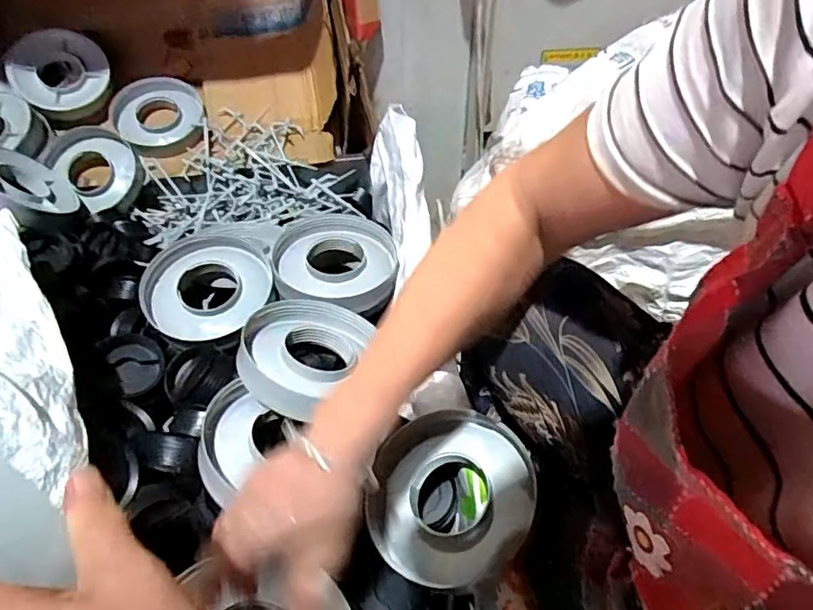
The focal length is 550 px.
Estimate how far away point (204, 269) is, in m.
0.694
